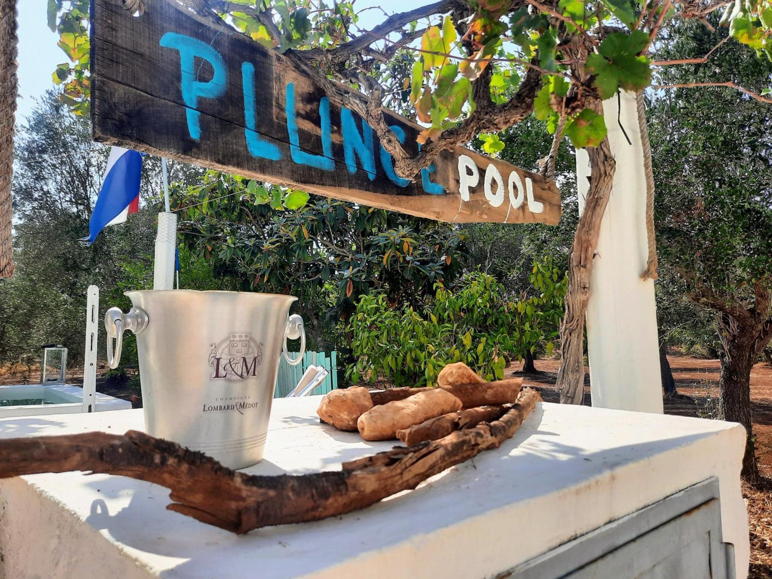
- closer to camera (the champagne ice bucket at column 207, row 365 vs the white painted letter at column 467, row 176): champagne ice bucket
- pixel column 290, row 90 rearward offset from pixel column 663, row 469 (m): 0.34
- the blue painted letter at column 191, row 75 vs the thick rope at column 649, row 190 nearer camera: blue painted letter
